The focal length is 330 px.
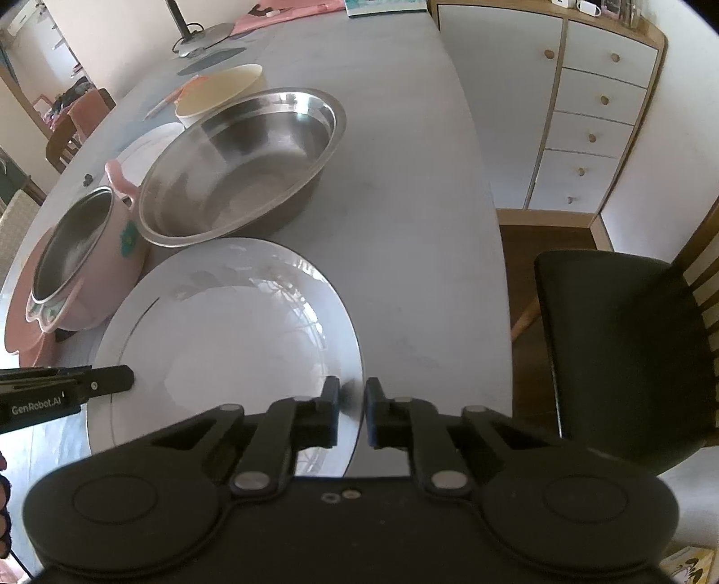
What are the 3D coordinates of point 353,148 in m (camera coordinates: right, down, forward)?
(0.001, -0.145, 0.286)

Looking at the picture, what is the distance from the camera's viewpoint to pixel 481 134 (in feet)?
2.562

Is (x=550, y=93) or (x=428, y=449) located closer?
(x=428, y=449)

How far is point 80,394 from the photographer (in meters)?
0.161

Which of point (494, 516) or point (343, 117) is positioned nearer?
point (494, 516)

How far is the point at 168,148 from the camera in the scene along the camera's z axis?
266 millimetres

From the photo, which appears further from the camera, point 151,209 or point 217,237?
point 151,209

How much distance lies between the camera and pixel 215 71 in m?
0.492

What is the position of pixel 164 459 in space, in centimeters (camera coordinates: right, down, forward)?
(-3.9, 3.2, 5.6)

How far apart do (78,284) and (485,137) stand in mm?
936

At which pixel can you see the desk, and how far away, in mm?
(404,179), 257 mm

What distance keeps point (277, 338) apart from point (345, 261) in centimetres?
8.1

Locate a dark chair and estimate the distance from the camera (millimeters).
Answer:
(619, 351), 429 millimeters

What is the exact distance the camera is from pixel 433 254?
0.221 m

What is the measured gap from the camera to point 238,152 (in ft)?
1.003

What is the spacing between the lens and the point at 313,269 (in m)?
0.166

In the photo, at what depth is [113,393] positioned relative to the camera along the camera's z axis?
174mm

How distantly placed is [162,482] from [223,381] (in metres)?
0.140

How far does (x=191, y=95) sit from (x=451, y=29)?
1.839 ft
